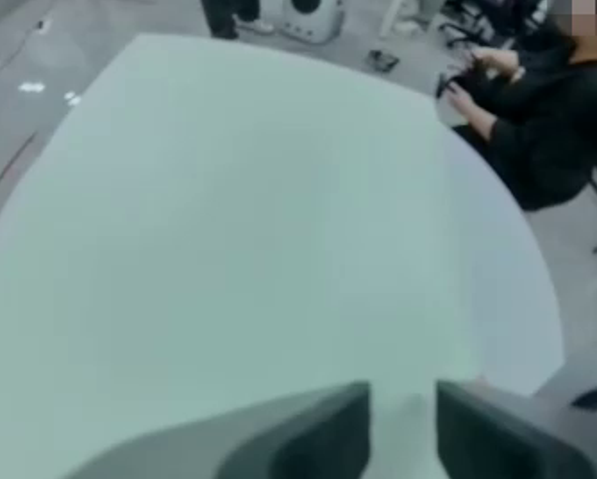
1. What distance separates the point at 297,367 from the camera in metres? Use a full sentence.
The point at 297,367 has a depth from the camera of 0.121 m.
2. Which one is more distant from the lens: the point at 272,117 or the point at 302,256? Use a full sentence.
Given the point at 272,117 and the point at 302,256, the farther one from the lens is the point at 272,117.
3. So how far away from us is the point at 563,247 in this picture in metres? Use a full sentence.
The estimated depth of the point at 563,247 from the camera is 1.030 m.
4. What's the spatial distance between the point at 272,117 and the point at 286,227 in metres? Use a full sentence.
distance from the point at 272,117 to the point at 286,227 is roughly 0.072 m
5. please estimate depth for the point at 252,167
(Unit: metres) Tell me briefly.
The point at 252,167 sits 0.154 m from the camera.
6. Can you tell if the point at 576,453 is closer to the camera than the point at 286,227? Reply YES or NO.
YES
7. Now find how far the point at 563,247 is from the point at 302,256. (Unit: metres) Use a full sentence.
The point at 302,256 and the point at 563,247 are 1.713 m apart.
